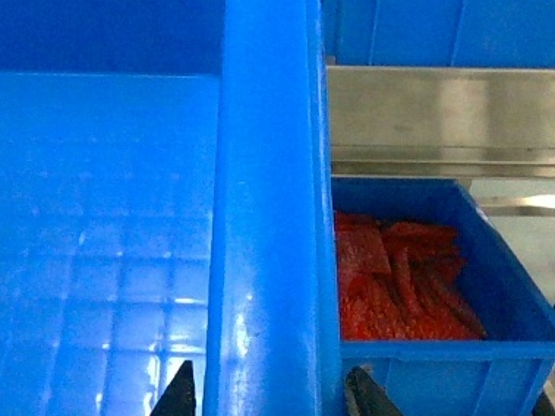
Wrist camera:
range to the spot at pixel (177, 311): 24 centimeters.
the spot at pixel (69, 30) distance from viewpoint: 27 centimeters.
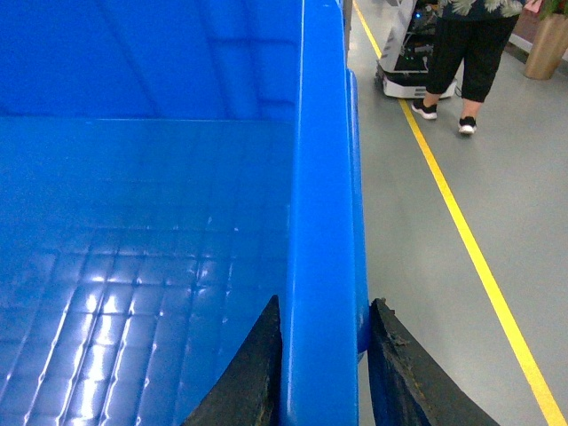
range to the spot at pixel (321, 280): 8 centimeters.
the spot at pixel (77, 344) distance from viewpoint: 23 centimeters.
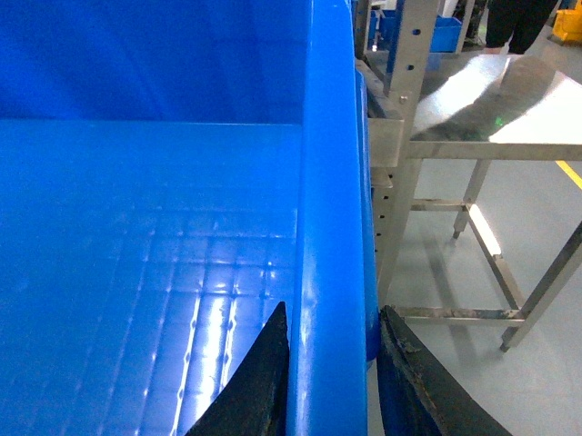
range to the spot at pixel (439, 381): 7 centimeters.
the spot at pixel (259, 270) distance from viewpoint: 25 centimeters.
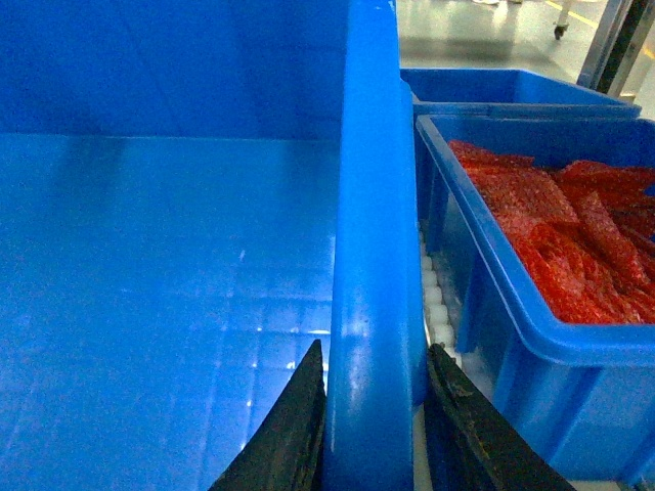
range to the spot at pixel (147, 43): 23 centimeters.
the spot at pixel (73, 420) distance from viewpoint: 22 centimeters.
